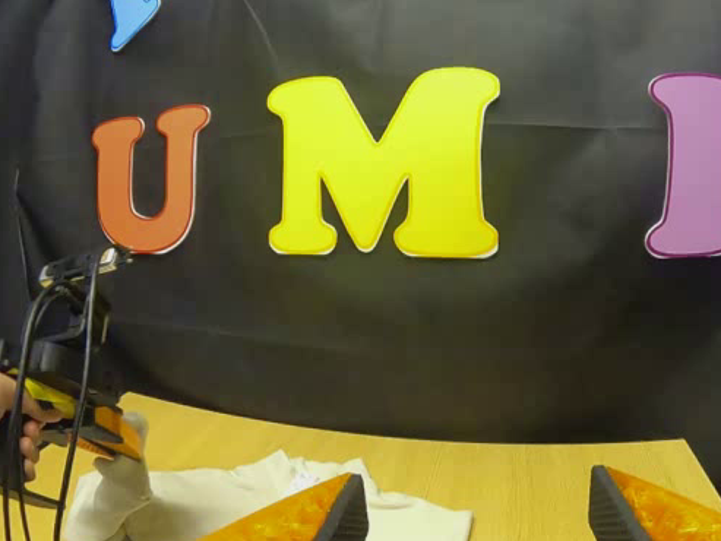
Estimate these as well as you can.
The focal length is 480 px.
How far into the scene is point (220, 41), counting from the camera? Answer in a sentence.
=> The range from the camera to point (220, 41) is 0.748 meters.
How far into the scene is point (591, 404), counting from the camera? Answer in a sentence.
=> The range from the camera to point (591, 404) is 0.674 meters.
How far into the scene is point (410, 451), counting from the camera? Answer in a sentence.
=> The range from the camera to point (410, 451) is 0.737 meters.
How far into the scene is point (696, 25), counting from the camera? Answer in a sentence.
=> The range from the camera to point (696, 25) is 0.495 meters.
